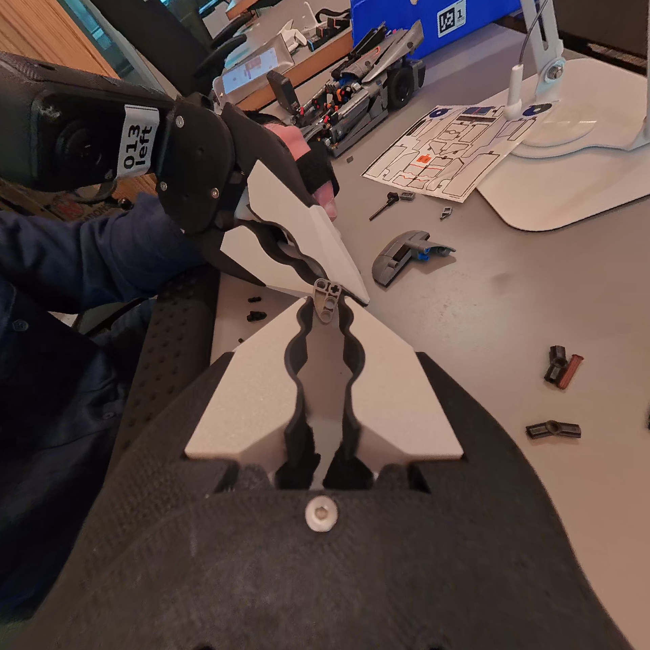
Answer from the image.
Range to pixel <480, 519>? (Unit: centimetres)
5.2
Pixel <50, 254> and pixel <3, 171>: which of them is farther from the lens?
pixel <50, 254>
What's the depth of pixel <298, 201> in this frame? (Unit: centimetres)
15.3
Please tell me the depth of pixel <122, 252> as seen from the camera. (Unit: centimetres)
35.1
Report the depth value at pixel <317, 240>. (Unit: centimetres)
15.6
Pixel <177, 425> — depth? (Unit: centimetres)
6.9
